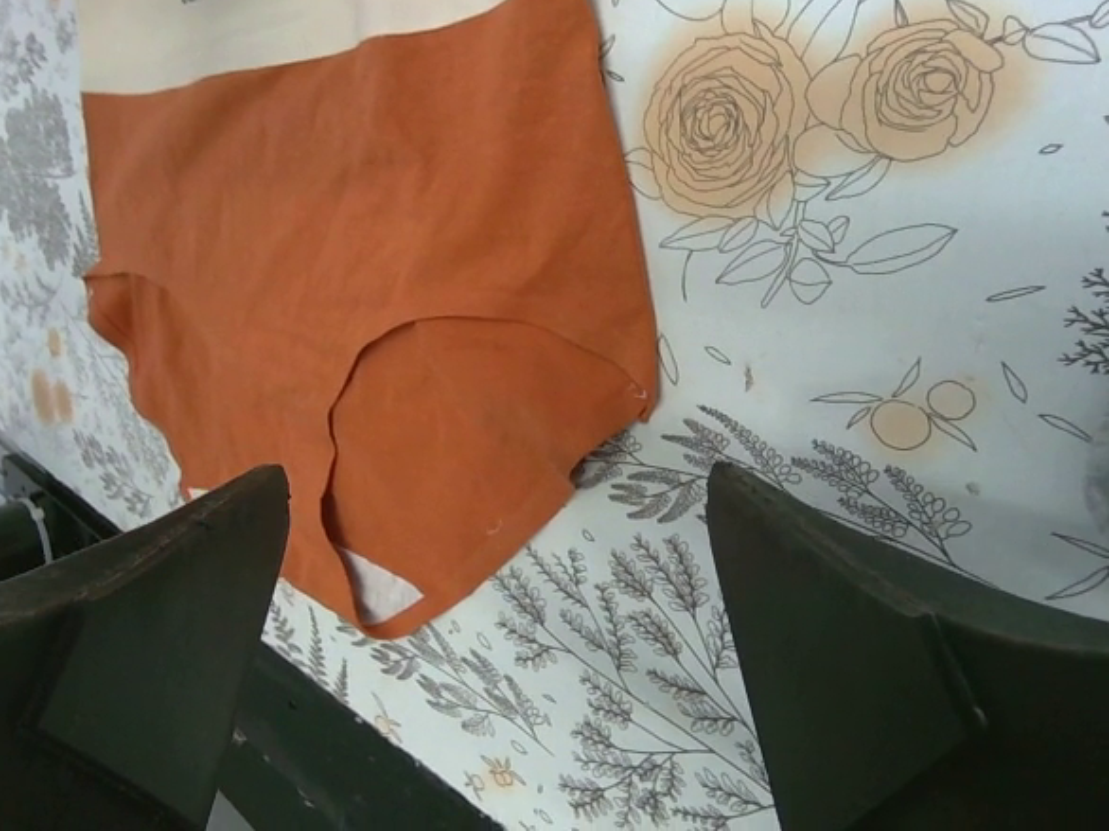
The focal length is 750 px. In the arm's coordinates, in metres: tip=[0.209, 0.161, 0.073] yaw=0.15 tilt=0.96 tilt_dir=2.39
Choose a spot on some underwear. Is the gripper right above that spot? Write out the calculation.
Underwear: pixel (366, 281)
Where the gripper would land: (654, 428)
Gap right in the picture ≈ -0.109 m
Gap up in the picture ≈ 0.036 m
Picture right, in the arm's axes = (cos(yaw), sin(yaw)) = (cos(0.15), sin(0.15)) = (0.989, 0.149)
Picture up, in the arm's axes = (-sin(yaw), cos(yaw)) = (-0.149, 0.989)
Move = gap right × picture right + gap up × picture up = -0.109 × (0.989, 0.149) + 0.036 × (-0.149, 0.989) = (-0.113, 0.019) m
Target = tip + move = (0.209, 0.161) + (-0.113, 0.019) = (0.096, 0.180) m
Distance to move = √((-0.113)² + 0.019²) = 0.115 m
Lined up (within 0.02 m)? 0.115 ≥ 0.02, so no
